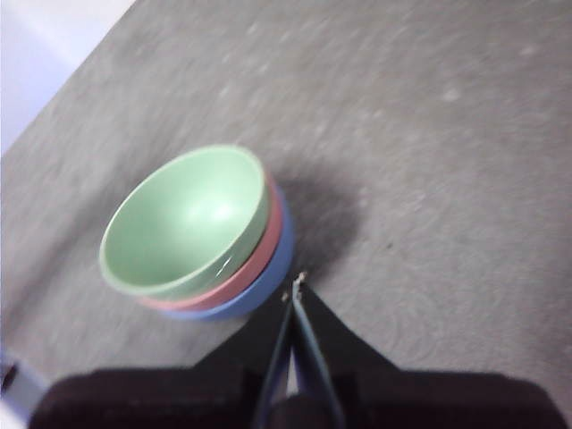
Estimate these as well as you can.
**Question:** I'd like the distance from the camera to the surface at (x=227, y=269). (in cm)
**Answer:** I'd estimate 28.5 centimeters.

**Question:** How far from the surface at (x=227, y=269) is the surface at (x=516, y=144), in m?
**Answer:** Roughly 0.279 meters.

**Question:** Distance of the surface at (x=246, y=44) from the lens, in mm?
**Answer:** The surface at (x=246, y=44) sits about 632 millimeters away.

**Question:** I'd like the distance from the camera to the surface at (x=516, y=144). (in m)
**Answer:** Around 0.365 meters.

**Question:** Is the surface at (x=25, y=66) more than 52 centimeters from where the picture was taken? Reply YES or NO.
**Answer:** YES

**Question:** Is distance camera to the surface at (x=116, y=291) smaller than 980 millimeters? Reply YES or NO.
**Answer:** YES

